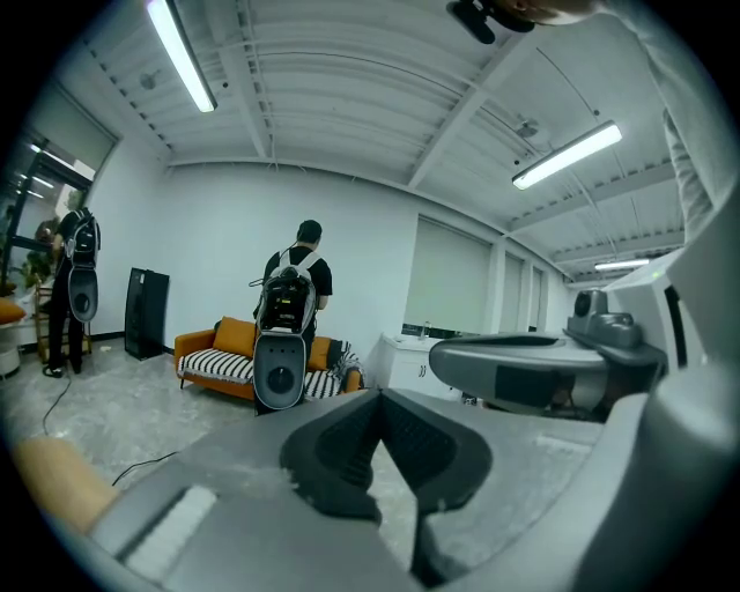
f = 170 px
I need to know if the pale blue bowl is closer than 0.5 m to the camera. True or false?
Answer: There isn't a pale blue bowl in this view.
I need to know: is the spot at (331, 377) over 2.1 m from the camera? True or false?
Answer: False
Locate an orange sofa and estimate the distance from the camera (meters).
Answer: (221, 365), 1.1 m
